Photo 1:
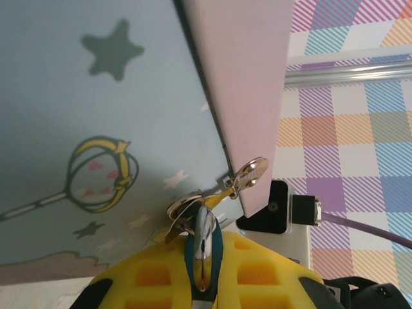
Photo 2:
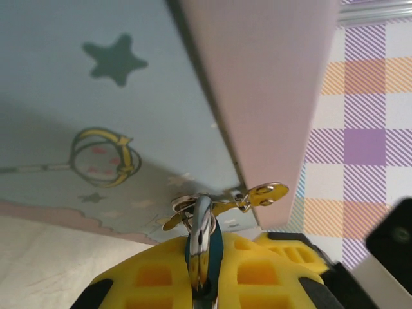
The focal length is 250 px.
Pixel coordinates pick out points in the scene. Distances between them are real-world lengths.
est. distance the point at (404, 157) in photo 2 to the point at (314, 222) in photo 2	9.9 inches
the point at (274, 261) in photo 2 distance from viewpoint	2.8 inches
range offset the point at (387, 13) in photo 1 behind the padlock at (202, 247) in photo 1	18.3 inches
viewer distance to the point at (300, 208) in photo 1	7.6 inches
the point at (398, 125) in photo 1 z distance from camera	25.8 inches
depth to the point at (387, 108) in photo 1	26.5 inches
